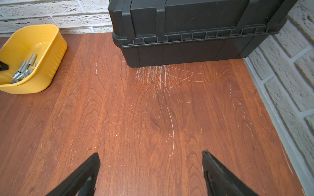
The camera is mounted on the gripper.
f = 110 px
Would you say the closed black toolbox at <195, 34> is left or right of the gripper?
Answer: Right.
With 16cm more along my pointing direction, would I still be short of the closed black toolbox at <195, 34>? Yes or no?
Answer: Yes.
